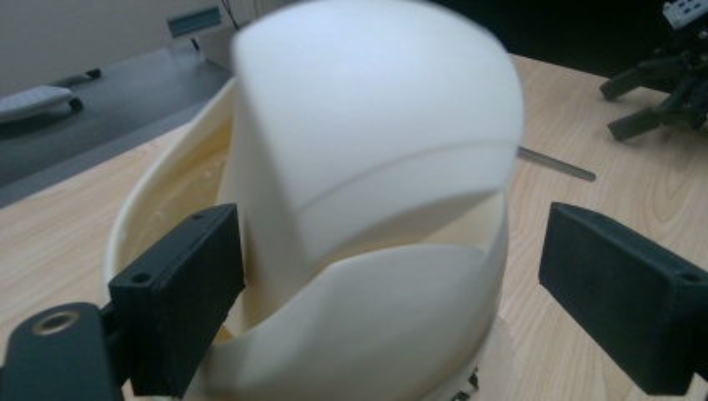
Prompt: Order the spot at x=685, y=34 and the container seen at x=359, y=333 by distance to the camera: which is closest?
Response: the container seen at x=359, y=333

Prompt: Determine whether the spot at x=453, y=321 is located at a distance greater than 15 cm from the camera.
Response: no

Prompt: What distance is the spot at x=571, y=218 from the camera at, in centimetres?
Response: about 8.5 cm

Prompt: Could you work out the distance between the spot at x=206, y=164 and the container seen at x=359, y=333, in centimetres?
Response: about 9.6 cm

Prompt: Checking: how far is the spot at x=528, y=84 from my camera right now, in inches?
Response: about 19.6 in

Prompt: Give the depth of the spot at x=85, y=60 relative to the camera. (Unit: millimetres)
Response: about 1170 mm

